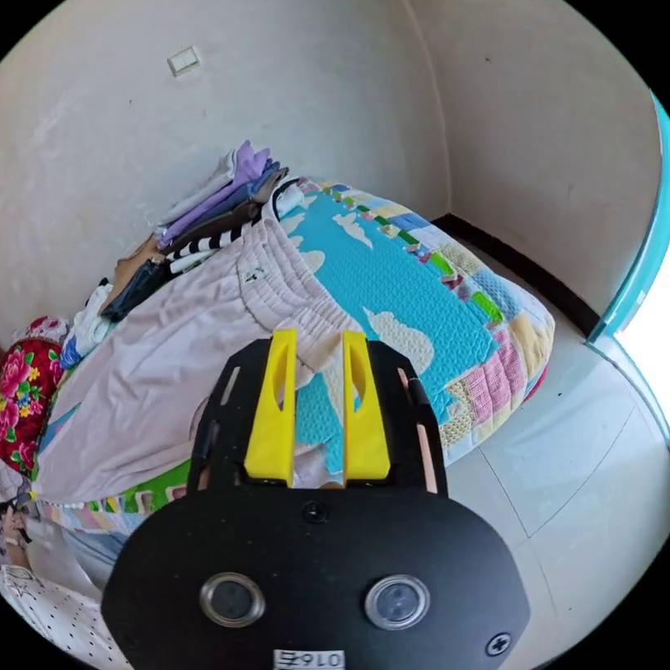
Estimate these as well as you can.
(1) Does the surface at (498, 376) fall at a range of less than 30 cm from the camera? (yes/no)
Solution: Yes
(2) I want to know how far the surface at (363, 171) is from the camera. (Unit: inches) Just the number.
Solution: 32.9
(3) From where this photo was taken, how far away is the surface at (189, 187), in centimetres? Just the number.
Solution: 62.3
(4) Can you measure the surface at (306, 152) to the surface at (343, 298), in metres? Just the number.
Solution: 0.793
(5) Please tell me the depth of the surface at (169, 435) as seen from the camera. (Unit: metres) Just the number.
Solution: 0.182
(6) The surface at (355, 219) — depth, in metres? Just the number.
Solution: 0.357
